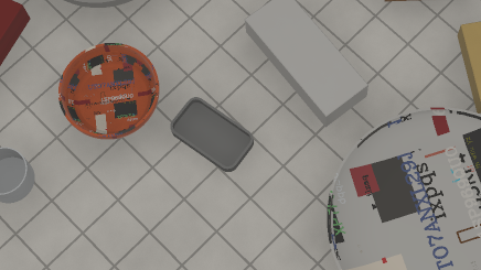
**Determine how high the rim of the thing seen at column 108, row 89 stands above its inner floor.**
approximately 26 millimetres

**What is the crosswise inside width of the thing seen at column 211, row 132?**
approximately 37 millimetres

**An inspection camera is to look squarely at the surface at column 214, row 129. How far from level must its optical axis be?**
approximately 90°

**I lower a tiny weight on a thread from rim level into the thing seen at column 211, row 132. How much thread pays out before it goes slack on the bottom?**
approximately 8 millimetres

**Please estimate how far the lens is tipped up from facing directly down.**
approximately 18°

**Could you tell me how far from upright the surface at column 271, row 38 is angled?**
approximately 89°

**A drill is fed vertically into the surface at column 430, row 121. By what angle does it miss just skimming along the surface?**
approximately 60°

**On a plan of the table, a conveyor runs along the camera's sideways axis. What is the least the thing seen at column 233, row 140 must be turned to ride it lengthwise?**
approximately 37°

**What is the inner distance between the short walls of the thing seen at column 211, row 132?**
approximately 68 millimetres

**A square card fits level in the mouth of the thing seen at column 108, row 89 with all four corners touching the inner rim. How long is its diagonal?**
approximately 86 millimetres

